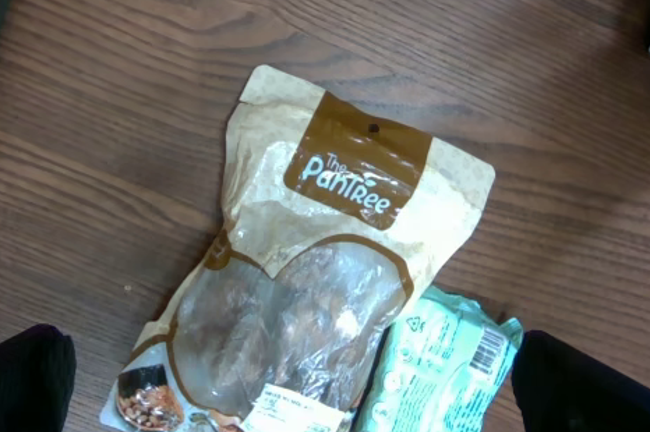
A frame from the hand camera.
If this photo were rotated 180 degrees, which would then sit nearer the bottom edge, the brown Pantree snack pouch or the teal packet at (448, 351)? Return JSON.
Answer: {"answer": "the brown Pantree snack pouch"}
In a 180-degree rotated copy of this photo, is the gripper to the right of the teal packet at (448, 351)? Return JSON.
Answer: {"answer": "yes"}
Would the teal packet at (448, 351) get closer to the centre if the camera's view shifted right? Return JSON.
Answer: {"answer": "yes"}
